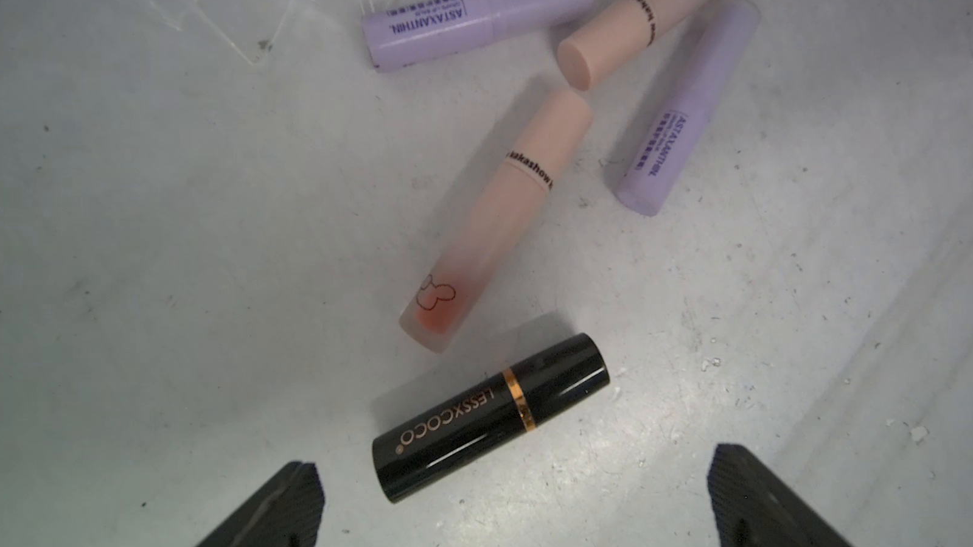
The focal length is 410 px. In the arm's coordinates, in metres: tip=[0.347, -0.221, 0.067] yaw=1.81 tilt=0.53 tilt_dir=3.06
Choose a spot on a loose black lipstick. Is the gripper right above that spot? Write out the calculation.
Loose black lipstick: pixel (490, 416)
Spot straight below the gripper: (473, 421)
Error right in the image ~ 0.005 m
Error up in the image ~ 0.001 m
Image right, in the arm's axes = (cos(yaw), sin(yaw)) = (cos(1.81), sin(1.81)) = (-0.237, 0.972)
Image up, in the arm's axes = (-sin(yaw), cos(yaw)) = (-0.972, -0.237)
Move = error right * image right + error up * image up = 0.005 * (-0.237, 0.972) + 0.001 * (-0.972, -0.237) = (-0.002, 0.005) m
Target = tip + move = (0.347, -0.221) + (-0.002, 0.005) = (0.345, -0.216) m
Distance to move = sqrt((-0.002)**2 + 0.005**2) = 0.005 m
Lined up (within 0.02 m)? 0.005 < 0.02, so yes
